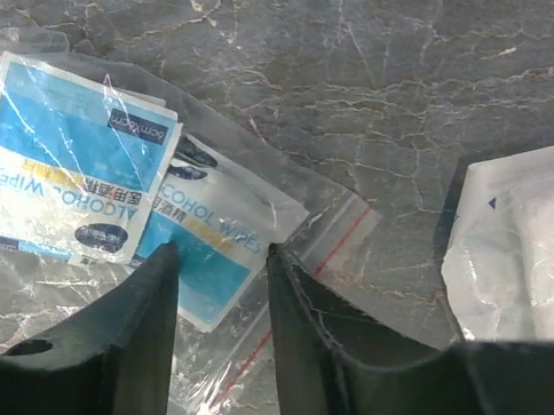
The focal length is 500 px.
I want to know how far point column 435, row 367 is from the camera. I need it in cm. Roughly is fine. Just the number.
4
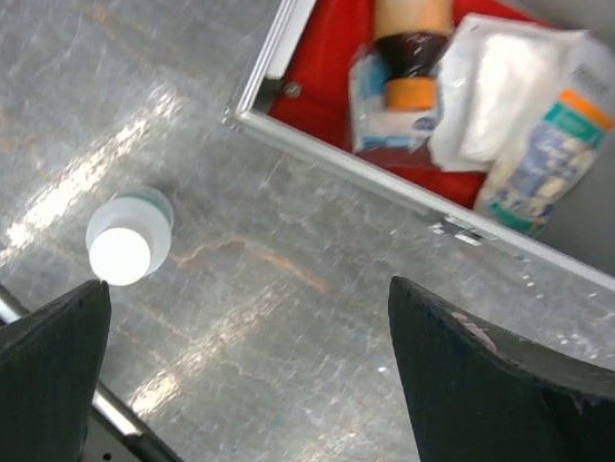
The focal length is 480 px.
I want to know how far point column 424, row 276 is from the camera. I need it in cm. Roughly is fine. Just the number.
37
